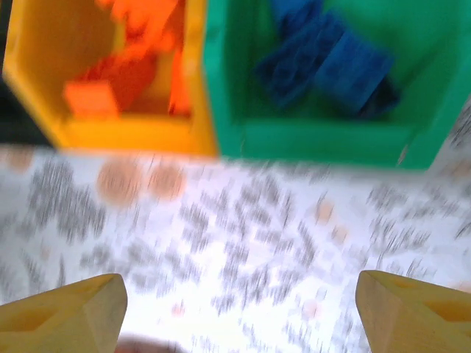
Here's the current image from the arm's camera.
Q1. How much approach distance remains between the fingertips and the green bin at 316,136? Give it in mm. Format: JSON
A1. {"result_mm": 83}

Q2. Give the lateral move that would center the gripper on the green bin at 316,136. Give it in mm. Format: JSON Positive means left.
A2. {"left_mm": -43}

